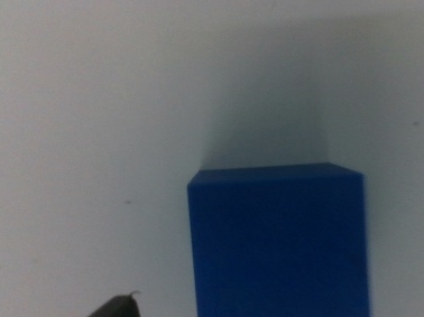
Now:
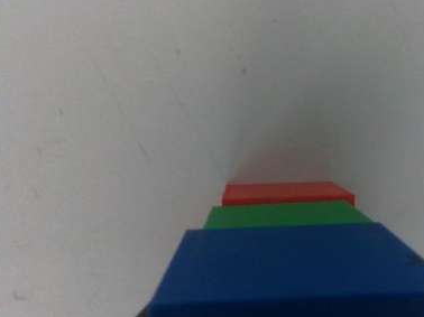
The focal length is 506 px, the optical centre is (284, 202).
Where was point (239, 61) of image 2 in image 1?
out of view
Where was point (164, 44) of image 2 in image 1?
out of view
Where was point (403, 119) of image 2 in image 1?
out of view
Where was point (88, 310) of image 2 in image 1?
out of view
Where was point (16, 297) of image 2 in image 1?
out of view
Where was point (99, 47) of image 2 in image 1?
out of view
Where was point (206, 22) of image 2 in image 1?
out of view
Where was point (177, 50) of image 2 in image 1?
out of view
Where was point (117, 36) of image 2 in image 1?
out of view
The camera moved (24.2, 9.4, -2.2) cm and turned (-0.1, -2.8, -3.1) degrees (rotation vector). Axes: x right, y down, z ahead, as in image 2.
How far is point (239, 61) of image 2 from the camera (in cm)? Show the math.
Same point in image 1: out of view, so can't triangulate
Depth ≈ 22.7 cm
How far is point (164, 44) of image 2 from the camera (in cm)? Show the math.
Same point in image 1: out of view, so can't triangulate
Depth ≈ 22.5 cm
